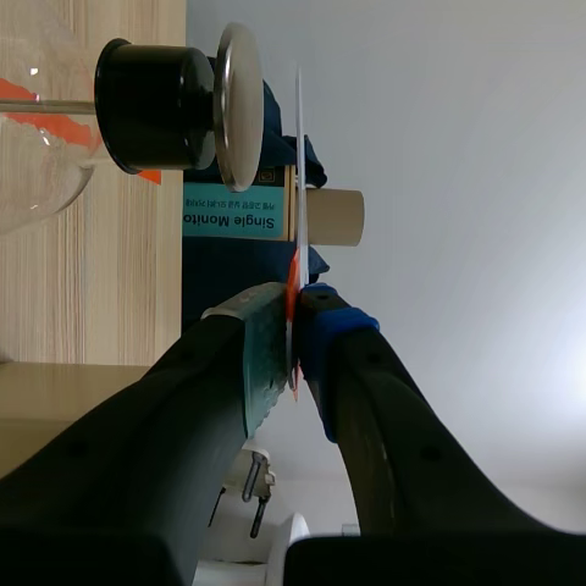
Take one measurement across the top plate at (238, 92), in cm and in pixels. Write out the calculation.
Physical size ≈ 4.7 cm
Edge pixels: (238, 23), (238, 191)
Apparent size = 191 − 23 = 168 px
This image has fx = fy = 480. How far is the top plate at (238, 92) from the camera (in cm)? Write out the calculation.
Depth = focal length × physical size ÷ apparent size = 480 × 4.7 ÷ 168 = 13.4 cm
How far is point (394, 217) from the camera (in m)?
1.15
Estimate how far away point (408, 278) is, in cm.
130.0
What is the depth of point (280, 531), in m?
1.99
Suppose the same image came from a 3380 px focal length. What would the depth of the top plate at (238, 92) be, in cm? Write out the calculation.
Depth = focal length × physical size ÷ apparent size = 3380 × 4.7 ÷ 168 = 94.6 cm
